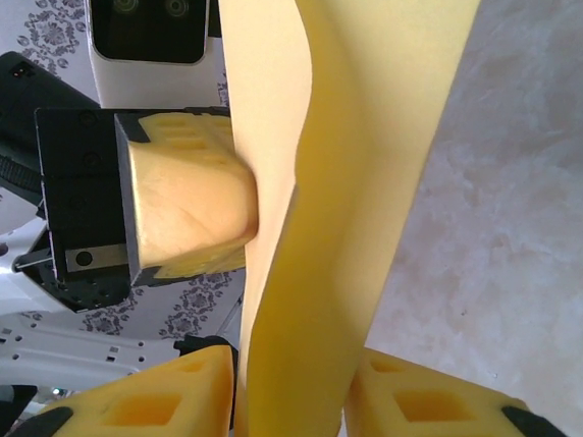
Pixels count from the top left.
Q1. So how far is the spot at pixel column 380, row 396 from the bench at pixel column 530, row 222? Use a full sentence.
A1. The distance of the spot at pixel column 380, row 396 from the bench at pixel column 530, row 222 is about 12.5 inches.

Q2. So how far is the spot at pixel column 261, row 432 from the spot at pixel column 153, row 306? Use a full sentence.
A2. The distance of the spot at pixel column 261, row 432 from the spot at pixel column 153, row 306 is about 28.7 inches.

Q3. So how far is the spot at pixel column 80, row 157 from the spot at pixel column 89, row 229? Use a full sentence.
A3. The distance of the spot at pixel column 80, row 157 from the spot at pixel column 89, row 229 is about 1.1 inches.

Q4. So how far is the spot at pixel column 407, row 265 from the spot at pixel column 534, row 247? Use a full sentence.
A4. The distance of the spot at pixel column 407, row 265 from the spot at pixel column 534, row 247 is about 5.3 inches.

